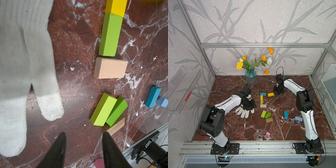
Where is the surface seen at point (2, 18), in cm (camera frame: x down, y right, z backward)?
(-5.1, -6.8, -7.8)

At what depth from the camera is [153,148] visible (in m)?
0.403

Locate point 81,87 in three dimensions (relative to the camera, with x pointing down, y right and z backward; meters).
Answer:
(0.005, -0.004, -0.152)

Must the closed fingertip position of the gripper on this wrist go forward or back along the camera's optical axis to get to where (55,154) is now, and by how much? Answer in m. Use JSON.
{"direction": "back", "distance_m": 0.028}

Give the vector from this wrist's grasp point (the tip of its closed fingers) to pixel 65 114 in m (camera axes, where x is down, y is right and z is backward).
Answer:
(-0.002, -0.031, -0.061)

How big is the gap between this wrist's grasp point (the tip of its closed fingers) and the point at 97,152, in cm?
20.0

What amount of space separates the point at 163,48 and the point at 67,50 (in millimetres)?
253

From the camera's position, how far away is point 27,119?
12.7 centimetres

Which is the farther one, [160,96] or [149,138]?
[149,138]

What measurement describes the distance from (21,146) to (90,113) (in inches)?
4.62

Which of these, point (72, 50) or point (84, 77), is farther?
point (84, 77)

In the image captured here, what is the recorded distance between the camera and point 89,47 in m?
0.135

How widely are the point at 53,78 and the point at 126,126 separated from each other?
0.879ft

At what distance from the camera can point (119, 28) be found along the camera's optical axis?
0.439 feet

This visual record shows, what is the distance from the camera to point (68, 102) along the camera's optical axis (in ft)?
0.492

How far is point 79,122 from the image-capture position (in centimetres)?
17.8

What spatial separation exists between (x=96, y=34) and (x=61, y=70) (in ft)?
0.225

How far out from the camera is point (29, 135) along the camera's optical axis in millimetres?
136

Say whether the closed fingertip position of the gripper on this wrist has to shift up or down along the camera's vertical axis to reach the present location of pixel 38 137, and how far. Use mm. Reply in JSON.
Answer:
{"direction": "down", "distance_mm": 28}

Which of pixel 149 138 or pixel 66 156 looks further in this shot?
pixel 149 138

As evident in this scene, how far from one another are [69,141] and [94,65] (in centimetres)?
14.5

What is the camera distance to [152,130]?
43.6 centimetres

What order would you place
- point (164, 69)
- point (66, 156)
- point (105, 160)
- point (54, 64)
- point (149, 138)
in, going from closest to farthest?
point (105, 160), point (54, 64), point (66, 156), point (164, 69), point (149, 138)

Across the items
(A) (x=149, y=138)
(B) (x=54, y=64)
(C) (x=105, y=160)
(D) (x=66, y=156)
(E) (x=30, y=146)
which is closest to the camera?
(C) (x=105, y=160)

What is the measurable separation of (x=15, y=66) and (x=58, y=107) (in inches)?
2.80

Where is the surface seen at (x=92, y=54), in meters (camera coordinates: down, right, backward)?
(-0.041, 0.012, -0.142)

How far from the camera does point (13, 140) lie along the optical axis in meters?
0.122
